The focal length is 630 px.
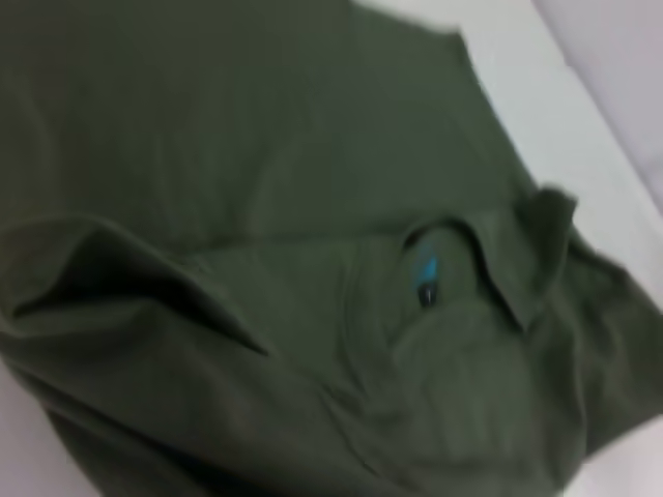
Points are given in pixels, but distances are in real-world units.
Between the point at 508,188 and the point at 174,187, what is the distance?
0.336 meters

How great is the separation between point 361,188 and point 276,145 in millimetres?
67

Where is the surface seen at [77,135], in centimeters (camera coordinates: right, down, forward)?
(-11.1, -5.3, 28.5)

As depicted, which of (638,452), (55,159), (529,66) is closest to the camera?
(55,159)

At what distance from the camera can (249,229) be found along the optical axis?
0.324m

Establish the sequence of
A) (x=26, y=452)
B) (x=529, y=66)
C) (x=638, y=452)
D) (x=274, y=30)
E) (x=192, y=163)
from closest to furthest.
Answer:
(x=26, y=452), (x=192, y=163), (x=274, y=30), (x=638, y=452), (x=529, y=66)

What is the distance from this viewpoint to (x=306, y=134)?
15.49 inches

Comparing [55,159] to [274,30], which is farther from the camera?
[274,30]

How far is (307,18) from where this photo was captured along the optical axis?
0.457 metres

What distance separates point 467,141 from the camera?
1.765 feet

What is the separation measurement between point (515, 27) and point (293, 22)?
444 millimetres

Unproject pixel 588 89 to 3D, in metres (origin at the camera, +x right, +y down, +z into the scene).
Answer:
(0.357, -0.221, 0.861)

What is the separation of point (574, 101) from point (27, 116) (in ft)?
2.303

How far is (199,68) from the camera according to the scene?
14.07 inches

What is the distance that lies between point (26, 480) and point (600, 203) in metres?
0.637

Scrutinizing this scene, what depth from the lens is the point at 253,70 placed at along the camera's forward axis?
389 mm

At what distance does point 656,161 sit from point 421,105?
45.9 cm

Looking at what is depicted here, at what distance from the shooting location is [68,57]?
11.91 inches

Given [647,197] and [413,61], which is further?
[647,197]

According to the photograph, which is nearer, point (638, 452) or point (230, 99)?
point (230, 99)

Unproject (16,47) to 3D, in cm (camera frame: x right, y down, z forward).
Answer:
(-13.8, -9.2, 28.5)

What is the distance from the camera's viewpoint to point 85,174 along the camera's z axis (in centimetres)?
27.9

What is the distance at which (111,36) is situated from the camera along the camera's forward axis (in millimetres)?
325
